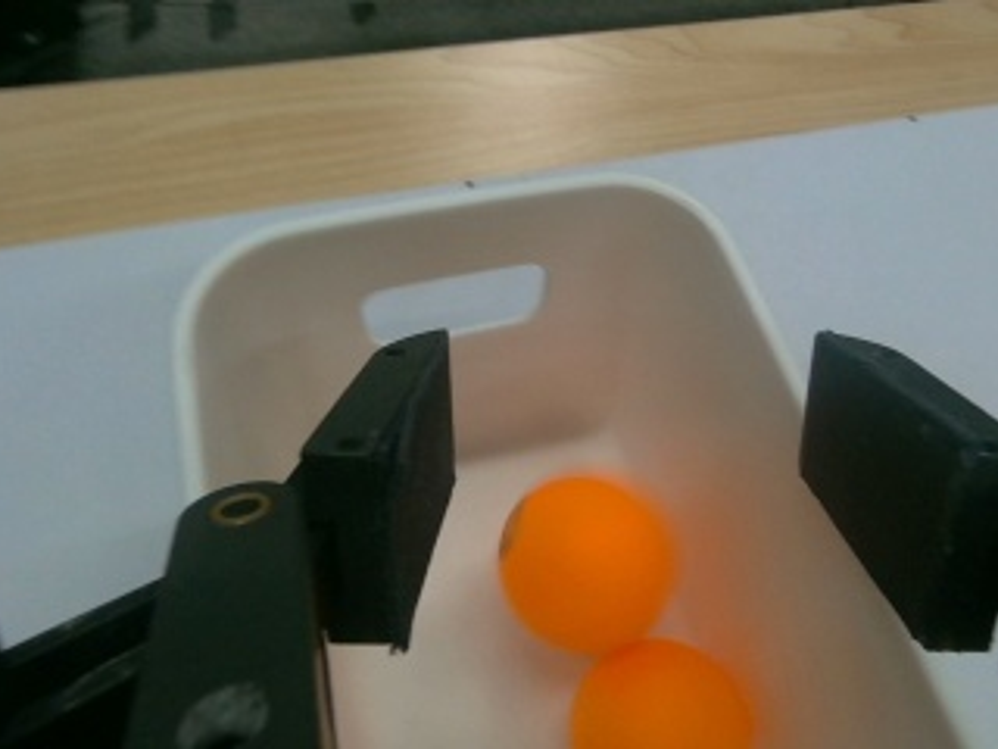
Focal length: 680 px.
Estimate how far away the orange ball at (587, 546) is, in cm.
15.6
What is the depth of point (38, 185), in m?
0.258
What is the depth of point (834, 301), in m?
0.250
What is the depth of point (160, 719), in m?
0.045
